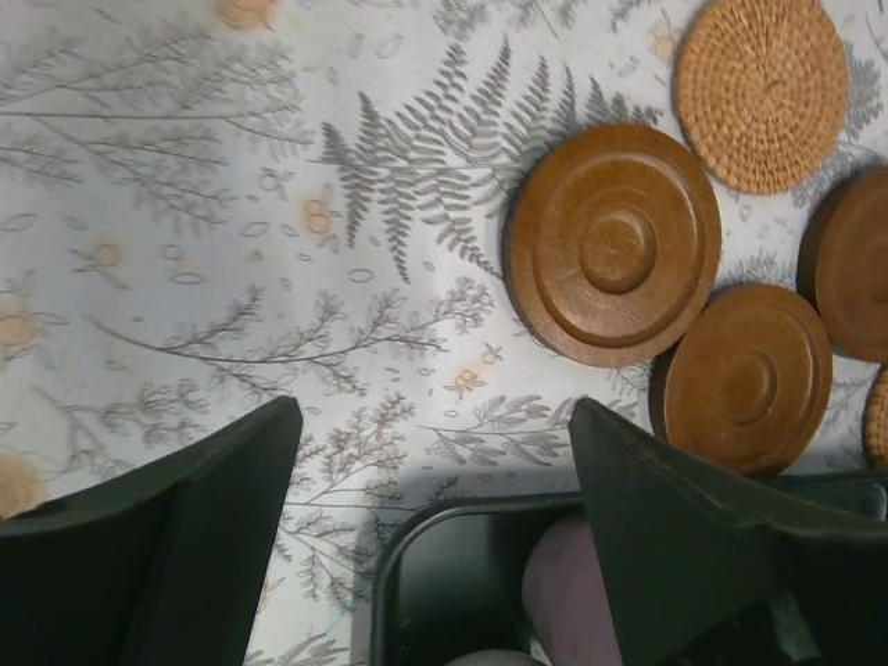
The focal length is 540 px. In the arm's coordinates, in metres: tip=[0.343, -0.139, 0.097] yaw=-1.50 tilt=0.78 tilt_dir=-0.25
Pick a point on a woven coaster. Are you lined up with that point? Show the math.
Woven coaster: at (763, 68)
Spot straight below the gripper: (377, 356)
Error right in the image ≈ 0.186 m
Error up in the image ≈ 0.133 m
Image right, in the arm's axes = (cos(yaw), sin(yaw)) = (cos(-1.50), sin(-1.50)) = (0.071, -0.997)
Image up, in the arm's axes = (-sin(yaw), cos(yaw)) = (0.997, 0.071)
Move = error right · image right + error up · image up = 0.186 · (0.071, -0.997) + 0.133 · (0.997, 0.071) = (0.146, -0.176) m
Goal = tip + move = (0.343, -0.139) + (0.146, -0.176) = (0.489, -0.315) m
Length of the move = √(0.146² + (-0.176)²) = 0.229 m
Lined up (within 0.02 m)? 0.229 ≥ 0.02, so no
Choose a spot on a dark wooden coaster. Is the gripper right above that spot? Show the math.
Dark wooden coaster: at (842, 257)
Spot straight below the gripper: (377, 356)
Error right in the image ≈ 0.247 m
Error up in the image ≈ 0.044 m
Image right, in the arm's axes = (cos(yaw), sin(yaw)) = (cos(-1.50), sin(-1.50)) = (0.071, -0.997)
Image up, in the arm's axes = (-sin(yaw), cos(yaw)) = (0.997, 0.071)
Move = error right · image right + error up · image up = 0.247 · (0.071, -0.997) + 0.044 · (0.997, 0.071) = (0.061, -0.243) m
Goal = tip + move = (0.343, -0.139) + (0.061, -0.243) = (0.404, -0.382) m
Length of the move = √(0.061² + (-0.243)²) = 0.251 m
Lined up (within 0.02 m)? 0.251 ≥ 0.02, so no
